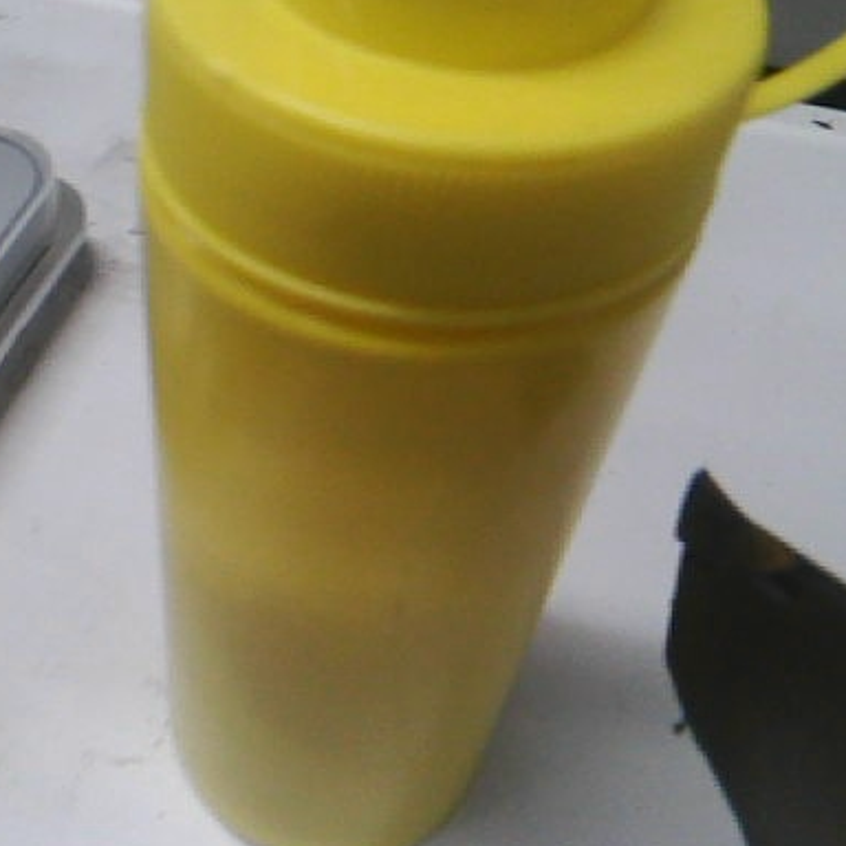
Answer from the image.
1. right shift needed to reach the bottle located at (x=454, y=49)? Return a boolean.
true
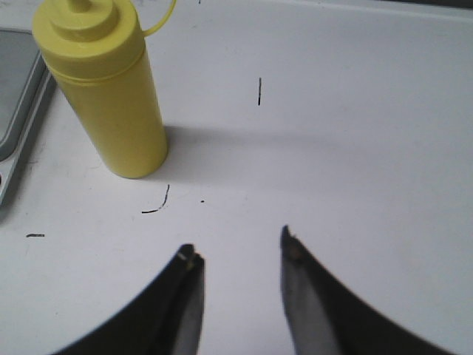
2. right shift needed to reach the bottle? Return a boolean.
false
